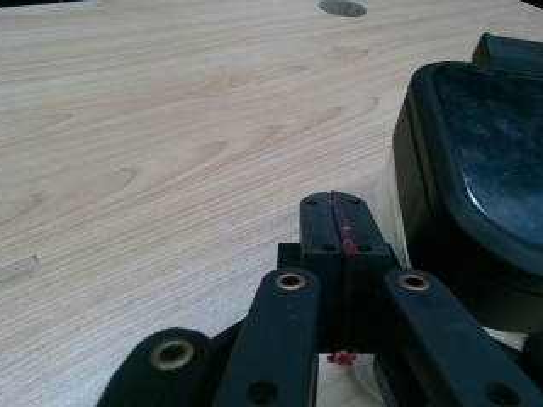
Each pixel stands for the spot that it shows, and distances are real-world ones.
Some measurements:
**From the spot at pixel <33, 16>, how far is the spot at pixel <17, 250>? Reply in plain English.**
About 10 inches apart.

**Find the distance between the spot at pixel <287, 392> and the camera. Reply in plain English.**
Roughly 2 inches from the viewpoint.

**Does the spot at pixel <141, 328> appear deeper in the image than the spot at pixel <187, 199>? True or false?**
false

**distance camera the spot at pixel <365, 109>
Reply in plain English.**
Roughly 10 inches.

**Estimate the distance from the camera to the spot at pixel <17, 250>. Reply in plain English.**
About 6 inches from the camera.

**Tell me the distance from the camera to the spot at pixel <33, 16>. Reply in plain English.**
The depth is 12 inches.

